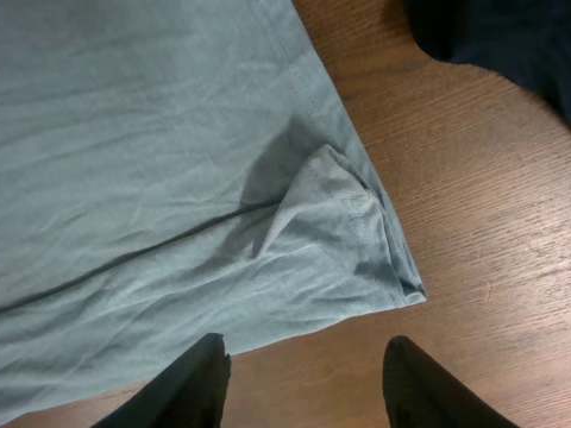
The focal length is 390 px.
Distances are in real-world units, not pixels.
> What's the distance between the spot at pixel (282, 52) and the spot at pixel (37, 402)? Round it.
35 cm
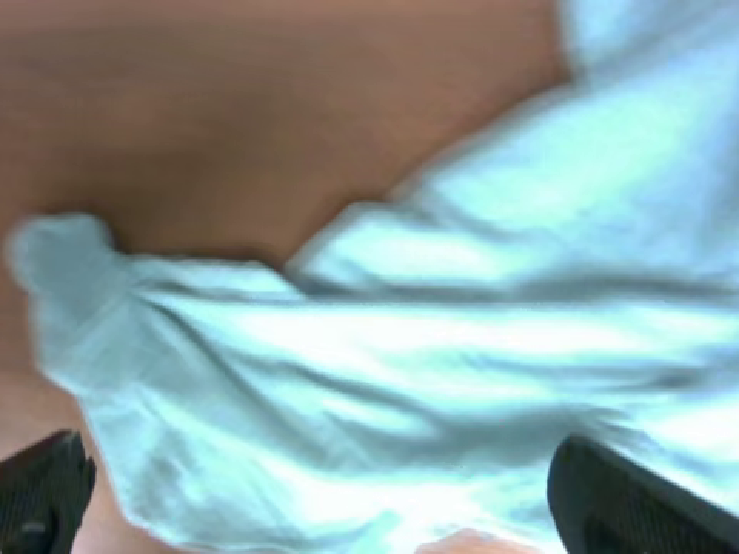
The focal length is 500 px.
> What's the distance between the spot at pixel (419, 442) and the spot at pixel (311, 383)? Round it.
7 cm
